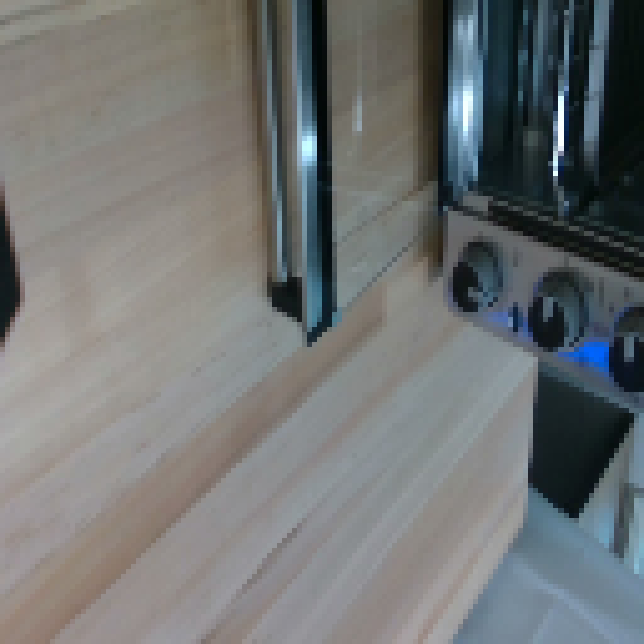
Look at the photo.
> How far does the point at (153, 596) lie from the point of view of this shot in mm? Roughly is fine. Format: JSON
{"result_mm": 384}
> Along the viewing direction, how far away is the point at (525, 530) in mm? Roughly is fine. Format: JSON
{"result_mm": 938}
> Need depth of the point at (626, 520) from the camera. (Unit: mm) Roughly is fine. Format: JSON
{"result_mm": 1257}
> From where the camera sits, does the point at (37, 133) lie nearer than the point at (374, 128)? Format: JSON
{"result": true}
> How far is the point at (626, 520) away from the point at (525, 530) in mm? Roughly is fine. Format: JSON
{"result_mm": 446}
> In this picture, how far from the camera is the point at (364, 550) in mm? Roughly is fine. Format: JSON
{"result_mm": 571}
